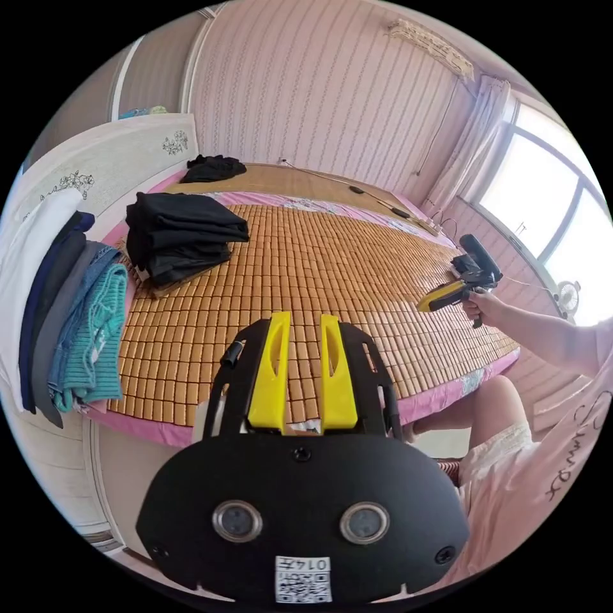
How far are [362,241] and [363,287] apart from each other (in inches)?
12.58

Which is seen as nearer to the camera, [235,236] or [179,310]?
[179,310]

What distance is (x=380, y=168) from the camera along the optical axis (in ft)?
5.201

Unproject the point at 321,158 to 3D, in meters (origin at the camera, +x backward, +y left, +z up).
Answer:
(-1.487, -0.136, 1.628)

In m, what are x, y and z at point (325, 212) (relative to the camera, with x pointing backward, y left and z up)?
(-0.886, -0.094, 0.543)

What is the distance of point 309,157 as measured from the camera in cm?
146.6

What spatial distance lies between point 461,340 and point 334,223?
77.2cm

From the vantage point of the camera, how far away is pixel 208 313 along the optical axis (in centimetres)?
40.0

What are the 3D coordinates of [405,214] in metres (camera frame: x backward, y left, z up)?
(-1.209, -0.784, 0.791)

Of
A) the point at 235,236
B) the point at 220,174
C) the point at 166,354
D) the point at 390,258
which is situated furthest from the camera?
the point at 220,174

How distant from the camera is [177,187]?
2.836 feet

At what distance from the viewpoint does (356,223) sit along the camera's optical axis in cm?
88.8

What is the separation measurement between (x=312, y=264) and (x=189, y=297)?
1.286 ft

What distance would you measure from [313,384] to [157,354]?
357mm

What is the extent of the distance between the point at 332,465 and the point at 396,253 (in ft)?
3.038

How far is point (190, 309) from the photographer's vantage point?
1.287 ft

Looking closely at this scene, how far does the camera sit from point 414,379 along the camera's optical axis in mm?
411

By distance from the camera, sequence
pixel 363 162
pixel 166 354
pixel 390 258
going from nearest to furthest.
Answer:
1. pixel 166 354
2. pixel 390 258
3. pixel 363 162

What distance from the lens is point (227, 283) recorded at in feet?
1.520

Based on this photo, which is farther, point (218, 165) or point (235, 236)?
point (218, 165)

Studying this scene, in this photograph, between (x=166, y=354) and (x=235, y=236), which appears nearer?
(x=166, y=354)

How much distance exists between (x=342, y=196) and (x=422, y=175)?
1566 mm

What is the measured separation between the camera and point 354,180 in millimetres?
1622
